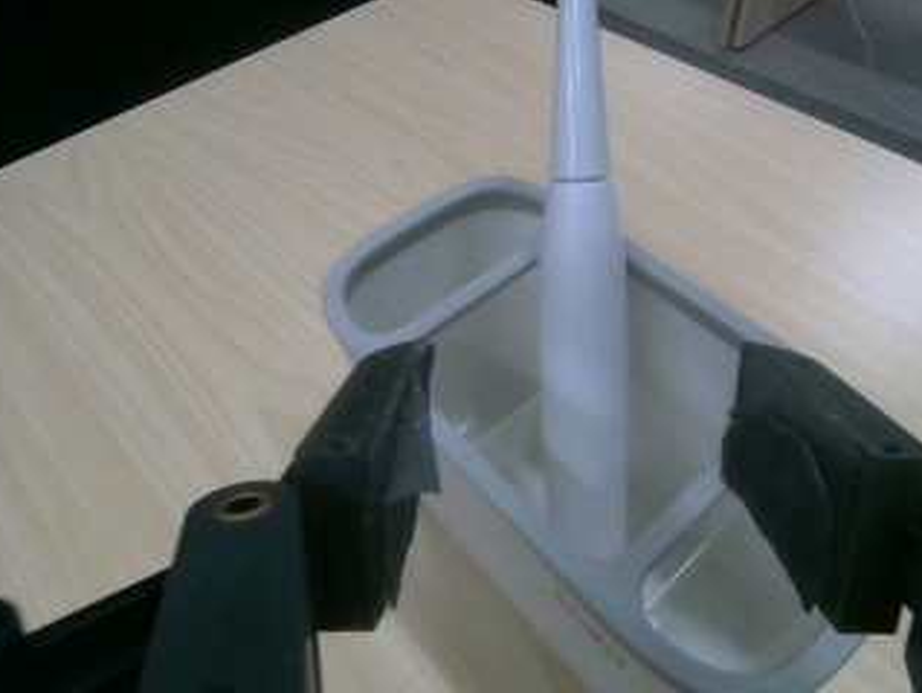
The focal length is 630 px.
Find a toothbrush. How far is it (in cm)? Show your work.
Location: (584, 332)
Edges: (540, 276), (624, 276)
Size in pixels = 624 − 540 = 84 px
True size ≈ 2.2 cm
Depth = focal length × true size / size in pixels = 630 × 2.2 / 84 = 16.5 cm
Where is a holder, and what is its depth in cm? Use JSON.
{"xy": [389, 259], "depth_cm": 18.1}
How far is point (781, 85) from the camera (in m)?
1.546
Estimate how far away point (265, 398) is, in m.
0.283
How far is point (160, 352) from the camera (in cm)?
30.1
